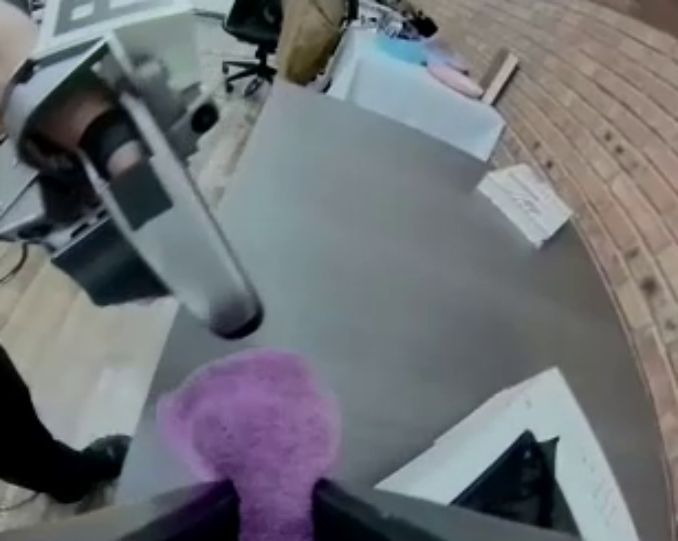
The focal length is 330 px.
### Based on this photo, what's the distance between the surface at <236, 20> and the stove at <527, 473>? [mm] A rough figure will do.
2862

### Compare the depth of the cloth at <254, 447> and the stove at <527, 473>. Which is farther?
stove

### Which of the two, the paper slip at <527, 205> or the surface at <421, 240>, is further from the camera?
paper slip at <527, 205>

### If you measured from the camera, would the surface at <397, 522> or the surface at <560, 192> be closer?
surface at <397, 522>

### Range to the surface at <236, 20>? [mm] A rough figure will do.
2104

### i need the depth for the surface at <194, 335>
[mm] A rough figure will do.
257

